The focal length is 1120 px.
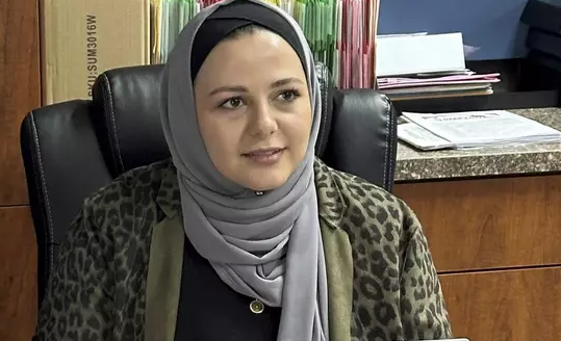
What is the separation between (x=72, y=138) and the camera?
1.83 m

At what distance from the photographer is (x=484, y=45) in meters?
2.92

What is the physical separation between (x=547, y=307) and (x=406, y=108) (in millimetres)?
563

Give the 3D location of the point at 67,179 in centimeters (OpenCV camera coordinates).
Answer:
(-35, 1, 181)

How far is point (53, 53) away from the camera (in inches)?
88.4

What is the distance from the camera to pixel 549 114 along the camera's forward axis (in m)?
2.69

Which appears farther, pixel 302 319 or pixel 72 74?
pixel 72 74

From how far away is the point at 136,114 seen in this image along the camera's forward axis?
72.5 inches

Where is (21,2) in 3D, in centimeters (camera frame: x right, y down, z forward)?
(-52, -33, 222)

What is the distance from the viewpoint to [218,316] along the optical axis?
5.36ft

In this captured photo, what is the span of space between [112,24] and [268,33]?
2.43 ft

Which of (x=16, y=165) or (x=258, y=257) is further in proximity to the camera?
(x=16, y=165)

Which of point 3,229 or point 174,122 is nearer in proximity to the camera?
point 174,122

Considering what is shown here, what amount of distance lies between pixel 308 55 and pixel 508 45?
1.40 meters

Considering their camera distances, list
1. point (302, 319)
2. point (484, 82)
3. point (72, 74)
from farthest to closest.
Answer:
point (484, 82), point (72, 74), point (302, 319)

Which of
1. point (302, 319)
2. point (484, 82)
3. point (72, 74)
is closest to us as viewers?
point (302, 319)

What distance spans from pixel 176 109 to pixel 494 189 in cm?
99

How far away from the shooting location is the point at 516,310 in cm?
248

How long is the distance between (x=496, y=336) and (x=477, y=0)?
906mm

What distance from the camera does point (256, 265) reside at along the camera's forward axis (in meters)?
1.64

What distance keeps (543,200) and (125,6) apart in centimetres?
99

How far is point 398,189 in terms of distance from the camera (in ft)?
7.74

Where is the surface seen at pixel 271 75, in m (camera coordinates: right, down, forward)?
(-0.01, -0.13, 1.58)
